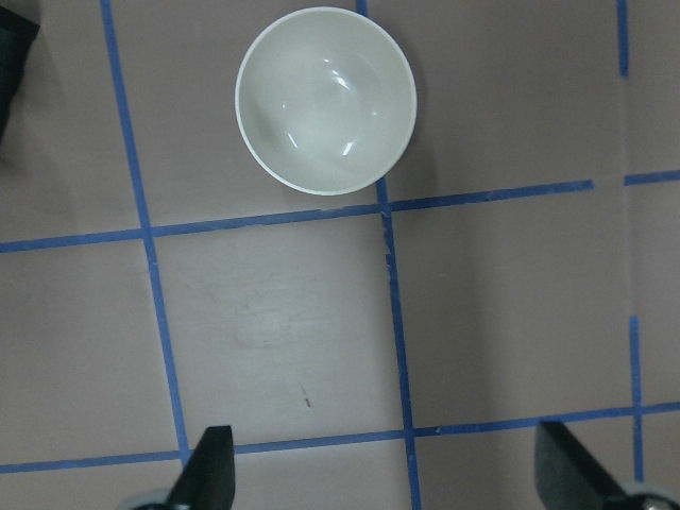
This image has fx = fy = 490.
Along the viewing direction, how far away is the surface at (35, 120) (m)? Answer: I'd say 0.48m.
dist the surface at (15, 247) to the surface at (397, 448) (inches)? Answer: approx 18in
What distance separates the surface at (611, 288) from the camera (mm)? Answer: Around 501mm.
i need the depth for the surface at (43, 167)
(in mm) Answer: About 486mm.
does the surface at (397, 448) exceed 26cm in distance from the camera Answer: yes
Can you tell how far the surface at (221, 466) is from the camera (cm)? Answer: 13cm from the camera.
